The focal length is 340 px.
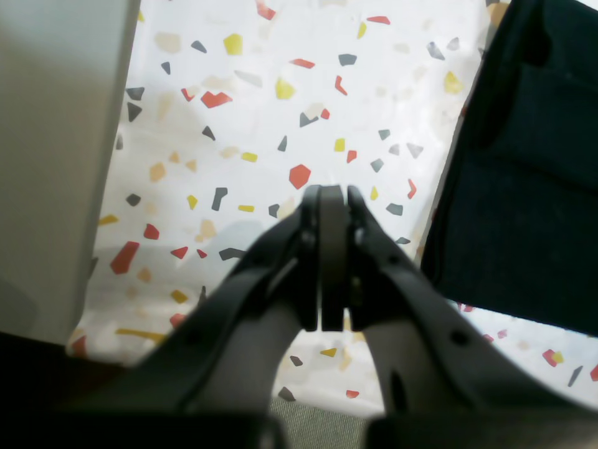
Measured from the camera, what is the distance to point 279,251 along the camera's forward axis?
0.091 metres

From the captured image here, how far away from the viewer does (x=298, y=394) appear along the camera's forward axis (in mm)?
206

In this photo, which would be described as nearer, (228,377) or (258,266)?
(228,377)

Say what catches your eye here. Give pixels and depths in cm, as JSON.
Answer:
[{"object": "grey-white panel", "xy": [17, 155], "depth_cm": 21.4}]

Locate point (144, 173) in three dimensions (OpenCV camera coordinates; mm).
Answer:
(-90, -30, 207)

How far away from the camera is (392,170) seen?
202 millimetres

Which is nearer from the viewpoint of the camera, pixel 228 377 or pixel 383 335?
pixel 228 377

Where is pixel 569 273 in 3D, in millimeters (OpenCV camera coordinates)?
(171, 31, 198)

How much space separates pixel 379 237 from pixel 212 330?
0.051m

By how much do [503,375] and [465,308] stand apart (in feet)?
0.563

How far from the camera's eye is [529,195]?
197 millimetres

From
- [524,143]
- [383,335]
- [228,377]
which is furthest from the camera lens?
[524,143]

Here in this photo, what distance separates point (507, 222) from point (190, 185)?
19.4 cm

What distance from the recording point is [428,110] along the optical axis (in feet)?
0.646

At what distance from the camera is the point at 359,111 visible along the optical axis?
0.200 metres

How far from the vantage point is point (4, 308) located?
22.2cm

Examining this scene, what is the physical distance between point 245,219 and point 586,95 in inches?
8.65

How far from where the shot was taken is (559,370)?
203 mm
